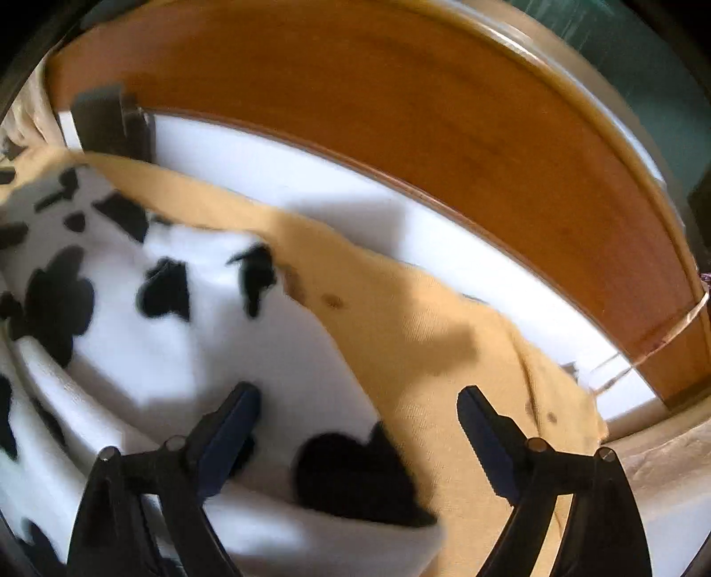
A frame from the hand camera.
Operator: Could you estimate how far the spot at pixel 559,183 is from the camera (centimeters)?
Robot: 13.2
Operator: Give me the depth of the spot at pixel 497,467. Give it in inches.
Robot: 2.8
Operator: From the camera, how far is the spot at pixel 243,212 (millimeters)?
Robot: 199
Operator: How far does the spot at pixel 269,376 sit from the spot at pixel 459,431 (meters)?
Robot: 0.123
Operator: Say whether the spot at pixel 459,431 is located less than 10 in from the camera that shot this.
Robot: Yes
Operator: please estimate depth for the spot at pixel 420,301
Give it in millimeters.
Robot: 205
